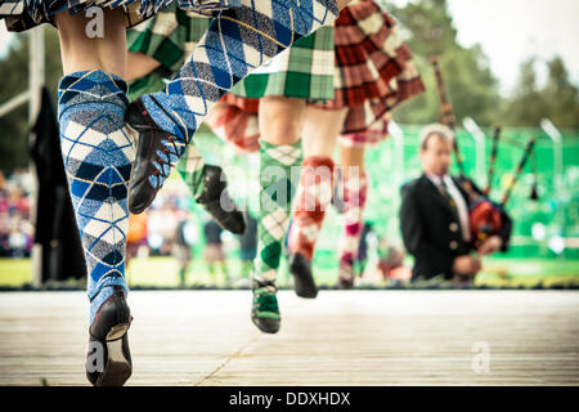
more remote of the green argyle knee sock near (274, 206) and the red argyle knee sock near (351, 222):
red argyle knee sock
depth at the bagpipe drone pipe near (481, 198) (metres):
3.61
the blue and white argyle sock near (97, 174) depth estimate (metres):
1.29
